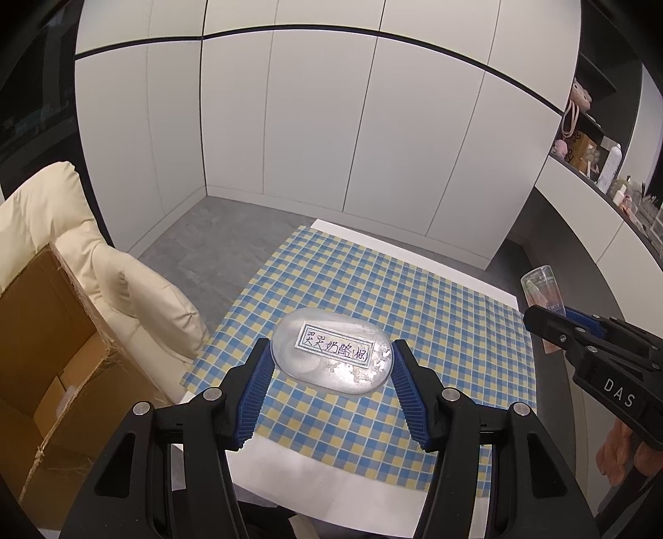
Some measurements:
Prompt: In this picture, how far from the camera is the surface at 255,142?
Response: 1146 mm from the camera.

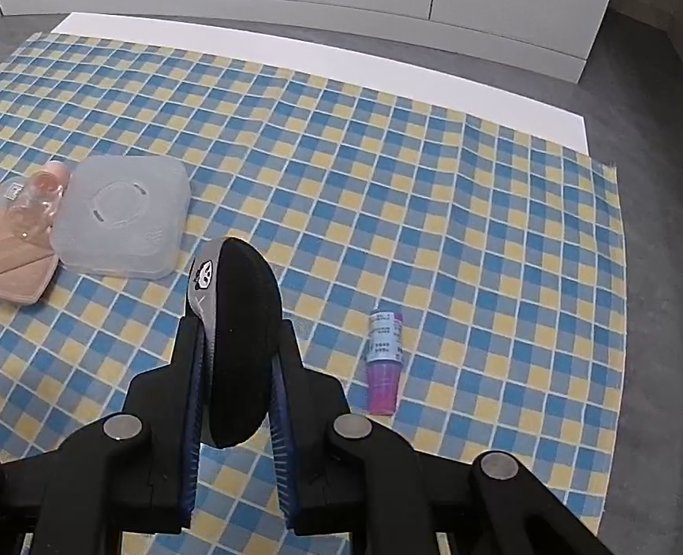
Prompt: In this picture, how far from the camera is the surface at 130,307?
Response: 271 mm from the camera.

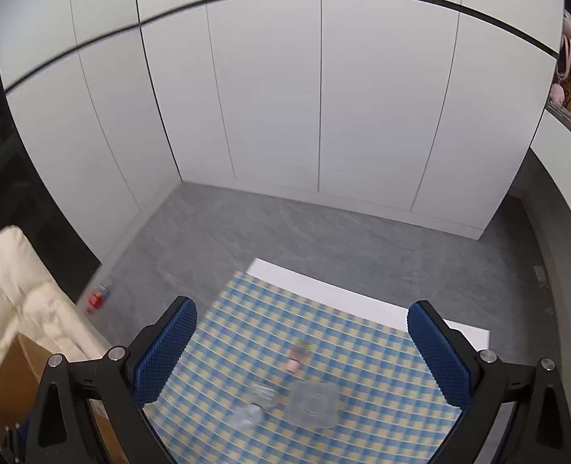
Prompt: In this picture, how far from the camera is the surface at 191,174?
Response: 1466 mm from the camera.

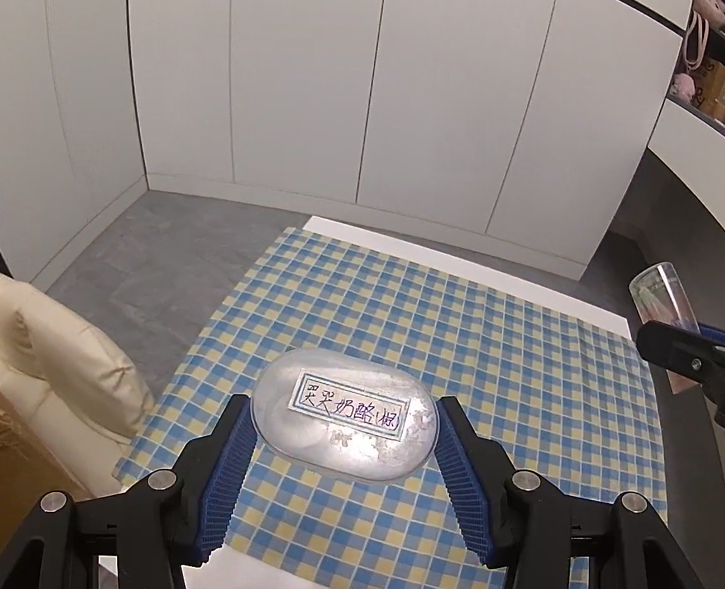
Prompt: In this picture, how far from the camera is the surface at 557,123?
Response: 993 mm from the camera.

